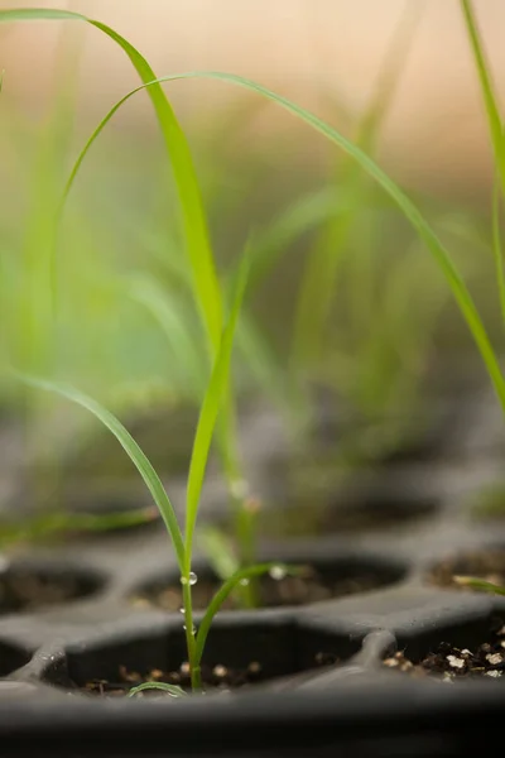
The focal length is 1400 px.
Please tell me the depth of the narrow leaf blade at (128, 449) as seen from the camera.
about 20.1cm

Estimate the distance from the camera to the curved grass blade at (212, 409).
about 19.9cm

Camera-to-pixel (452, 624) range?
about 22.1cm

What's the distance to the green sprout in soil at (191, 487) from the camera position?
about 20.0cm

